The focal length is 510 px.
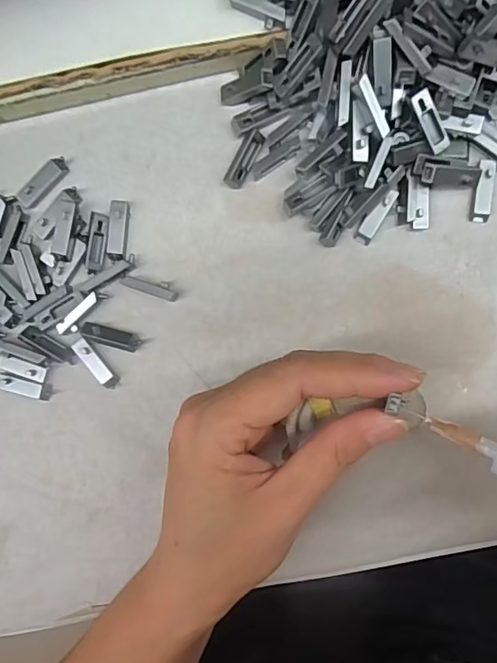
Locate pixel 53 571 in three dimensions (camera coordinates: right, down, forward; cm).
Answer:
(-9.2, 11.5, 23.6)

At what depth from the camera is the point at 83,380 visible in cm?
23.4

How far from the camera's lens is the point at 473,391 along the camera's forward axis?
0.221 metres

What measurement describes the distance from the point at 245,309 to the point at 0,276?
0.109 metres

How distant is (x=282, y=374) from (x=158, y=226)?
0.107m

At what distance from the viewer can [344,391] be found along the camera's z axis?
164 mm

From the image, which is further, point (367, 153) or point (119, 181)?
point (119, 181)

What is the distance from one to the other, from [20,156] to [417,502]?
0.234 meters

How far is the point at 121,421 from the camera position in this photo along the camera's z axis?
0.234 m

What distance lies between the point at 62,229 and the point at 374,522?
189 mm

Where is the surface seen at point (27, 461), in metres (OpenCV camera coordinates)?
(-0.102, 0.062, 0.239)

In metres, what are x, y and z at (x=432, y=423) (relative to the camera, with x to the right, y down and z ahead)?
(0.061, 0.031, 0.161)

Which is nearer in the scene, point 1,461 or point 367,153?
point 367,153

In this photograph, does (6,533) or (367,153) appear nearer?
(367,153)

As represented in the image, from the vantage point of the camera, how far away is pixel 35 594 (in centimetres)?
23.7

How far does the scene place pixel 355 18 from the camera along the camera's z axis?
0.203m

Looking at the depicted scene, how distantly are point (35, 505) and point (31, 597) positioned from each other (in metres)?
0.046

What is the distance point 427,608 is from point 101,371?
0.214 metres

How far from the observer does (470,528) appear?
0.707 ft

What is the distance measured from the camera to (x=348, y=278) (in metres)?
0.229

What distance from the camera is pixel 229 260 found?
0.233 metres
